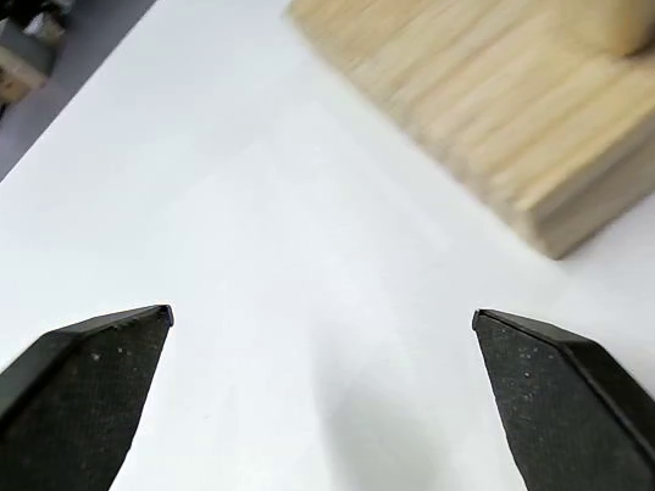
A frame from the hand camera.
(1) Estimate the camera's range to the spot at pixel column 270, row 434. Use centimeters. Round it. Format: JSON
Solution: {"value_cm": 12}
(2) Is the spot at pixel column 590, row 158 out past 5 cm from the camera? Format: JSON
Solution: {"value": true}
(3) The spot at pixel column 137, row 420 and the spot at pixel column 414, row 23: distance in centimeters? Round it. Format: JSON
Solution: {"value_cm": 16}
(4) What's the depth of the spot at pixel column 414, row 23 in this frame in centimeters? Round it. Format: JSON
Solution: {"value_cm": 15}
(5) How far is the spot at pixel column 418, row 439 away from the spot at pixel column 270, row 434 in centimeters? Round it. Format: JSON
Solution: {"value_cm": 5}
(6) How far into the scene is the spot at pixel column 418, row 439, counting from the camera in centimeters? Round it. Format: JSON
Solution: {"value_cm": 9}
